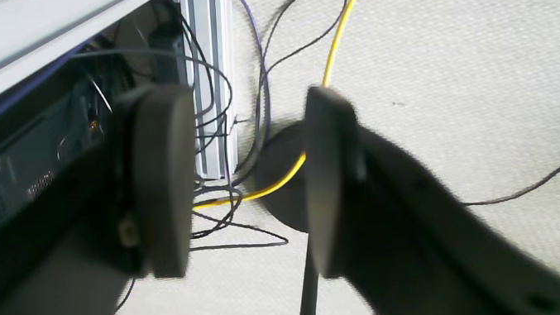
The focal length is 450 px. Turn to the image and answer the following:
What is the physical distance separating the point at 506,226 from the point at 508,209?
0.114 feet

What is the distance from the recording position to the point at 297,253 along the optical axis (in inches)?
35.33

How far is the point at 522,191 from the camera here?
757 millimetres

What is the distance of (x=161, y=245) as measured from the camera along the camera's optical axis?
3.61 inches

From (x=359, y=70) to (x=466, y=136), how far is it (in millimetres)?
197

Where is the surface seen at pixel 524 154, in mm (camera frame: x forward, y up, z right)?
(721, 6, 372)

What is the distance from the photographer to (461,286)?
6.3cm

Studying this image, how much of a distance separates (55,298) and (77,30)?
0.240 m

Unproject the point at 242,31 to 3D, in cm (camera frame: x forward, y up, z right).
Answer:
(65.9, 18.6, -5.6)

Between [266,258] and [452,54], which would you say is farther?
[266,258]

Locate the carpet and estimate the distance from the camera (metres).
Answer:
(461, 50), 0.646 metres

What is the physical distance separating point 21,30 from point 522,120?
67.7 centimetres

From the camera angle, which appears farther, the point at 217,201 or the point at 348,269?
the point at 217,201

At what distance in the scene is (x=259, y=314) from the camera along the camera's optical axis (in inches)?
40.00

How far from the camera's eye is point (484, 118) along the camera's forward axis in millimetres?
696

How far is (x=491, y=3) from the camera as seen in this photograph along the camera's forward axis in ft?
1.995

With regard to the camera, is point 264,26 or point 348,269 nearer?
point 348,269

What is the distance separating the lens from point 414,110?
70.3 cm
